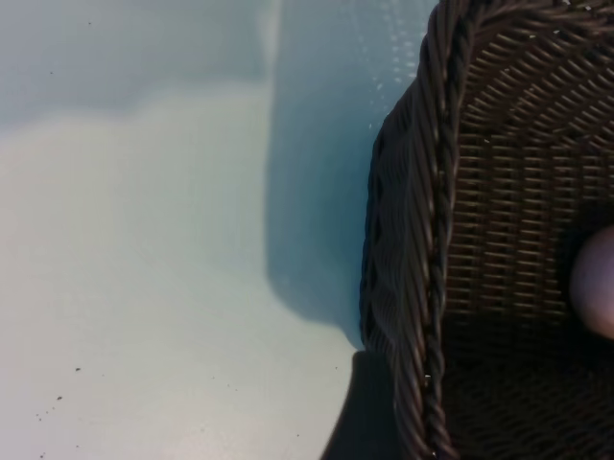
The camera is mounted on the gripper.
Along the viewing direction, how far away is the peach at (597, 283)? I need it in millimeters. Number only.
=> 293
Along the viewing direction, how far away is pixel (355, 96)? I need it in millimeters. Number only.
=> 286
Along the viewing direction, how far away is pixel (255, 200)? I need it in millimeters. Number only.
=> 262
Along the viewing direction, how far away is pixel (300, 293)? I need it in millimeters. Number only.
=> 272
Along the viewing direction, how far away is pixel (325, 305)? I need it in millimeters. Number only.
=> 277
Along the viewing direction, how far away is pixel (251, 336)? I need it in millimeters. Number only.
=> 261
